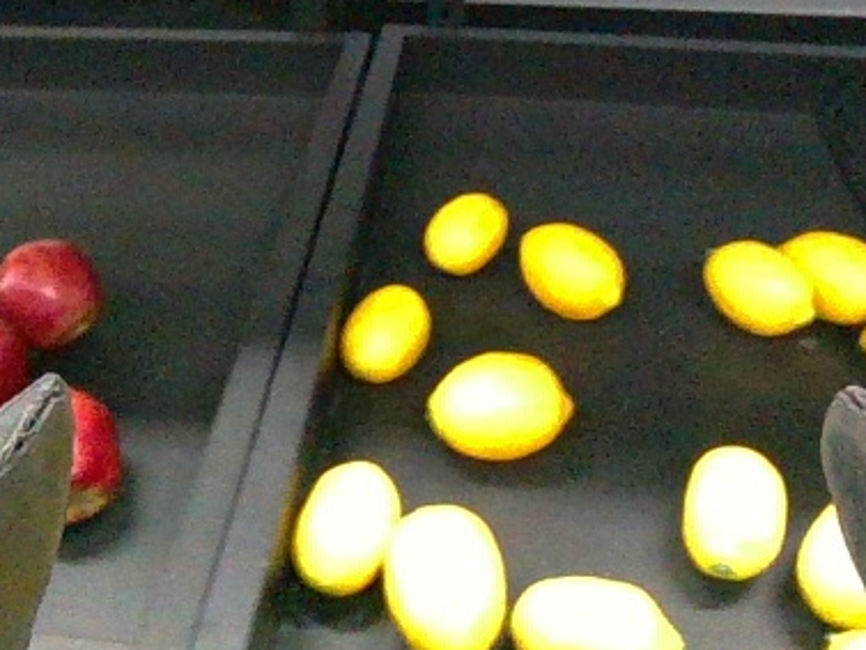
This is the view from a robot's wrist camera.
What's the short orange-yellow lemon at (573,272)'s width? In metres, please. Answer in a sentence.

A grasp on the short orange-yellow lemon at (573,272) requires a jaw opening of about 0.081 m.

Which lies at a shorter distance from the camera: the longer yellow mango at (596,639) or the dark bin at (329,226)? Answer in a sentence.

Weighing the longer yellow mango at (596,639) against the dark bin at (329,226) for camera distance, the nearer is the longer yellow mango.

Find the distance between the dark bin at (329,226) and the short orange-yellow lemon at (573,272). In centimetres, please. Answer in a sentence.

The vector from the dark bin at (329,226) to the short orange-yellow lemon at (573,272) has a length of 18.8 cm.

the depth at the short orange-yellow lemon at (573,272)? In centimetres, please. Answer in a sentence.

Seen from the camera, the short orange-yellow lemon at (573,272) lies at a depth of 69.3 cm.

